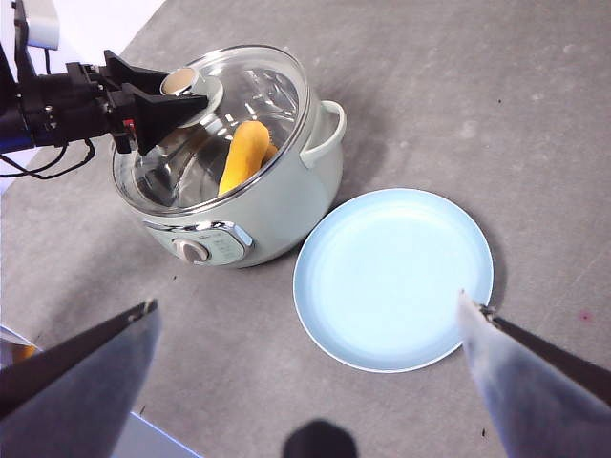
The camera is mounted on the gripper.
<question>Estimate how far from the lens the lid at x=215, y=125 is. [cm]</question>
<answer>55 cm.</answer>
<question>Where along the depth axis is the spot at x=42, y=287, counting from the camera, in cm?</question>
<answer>63 cm.</answer>
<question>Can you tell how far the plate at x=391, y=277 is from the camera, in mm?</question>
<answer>445 mm.</answer>
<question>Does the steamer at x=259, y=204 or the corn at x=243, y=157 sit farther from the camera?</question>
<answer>The corn.</answer>
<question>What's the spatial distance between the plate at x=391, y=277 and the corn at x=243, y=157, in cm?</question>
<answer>22 cm.</answer>
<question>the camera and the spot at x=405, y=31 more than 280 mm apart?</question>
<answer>Yes.</answer>
